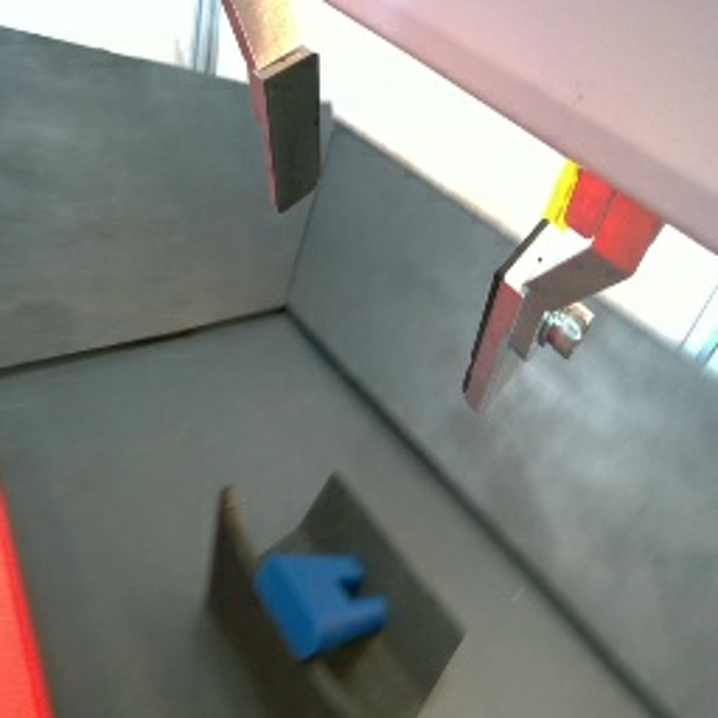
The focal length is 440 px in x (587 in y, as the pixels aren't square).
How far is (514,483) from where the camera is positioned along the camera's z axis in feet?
1.273

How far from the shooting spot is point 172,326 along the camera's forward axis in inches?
16.71

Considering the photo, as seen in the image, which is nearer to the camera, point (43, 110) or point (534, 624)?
point (534, 624)

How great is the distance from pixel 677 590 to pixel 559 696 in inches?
4.60

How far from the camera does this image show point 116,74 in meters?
0.408

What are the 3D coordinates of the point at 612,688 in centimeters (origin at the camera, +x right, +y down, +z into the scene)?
(19.3, 18.1, 32.0)

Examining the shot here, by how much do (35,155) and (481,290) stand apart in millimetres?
415

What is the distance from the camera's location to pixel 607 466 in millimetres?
372

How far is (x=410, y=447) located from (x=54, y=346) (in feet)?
1.050

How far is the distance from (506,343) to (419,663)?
0.708ft

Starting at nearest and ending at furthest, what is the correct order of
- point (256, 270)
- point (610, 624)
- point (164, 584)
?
point (164, 584)
point (610, 624)
point (256, 270)

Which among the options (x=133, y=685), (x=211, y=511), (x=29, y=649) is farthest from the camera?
(x=211, y=511)

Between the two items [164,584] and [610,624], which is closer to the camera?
[164,584]

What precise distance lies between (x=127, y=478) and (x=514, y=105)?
317 mm

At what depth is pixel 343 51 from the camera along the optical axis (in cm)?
67.6

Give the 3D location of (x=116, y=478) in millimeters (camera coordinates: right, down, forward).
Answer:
(-165, 62, 308)

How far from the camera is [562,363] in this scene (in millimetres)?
411

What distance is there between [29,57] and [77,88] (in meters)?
0.034

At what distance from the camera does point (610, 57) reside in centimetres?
6.1

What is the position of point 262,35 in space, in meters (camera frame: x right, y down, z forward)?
(-0.024, -0.066, 0.117)

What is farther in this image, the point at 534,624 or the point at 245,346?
the point at 245,346

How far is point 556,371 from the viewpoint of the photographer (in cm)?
41.0

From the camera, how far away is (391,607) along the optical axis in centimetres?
28.4
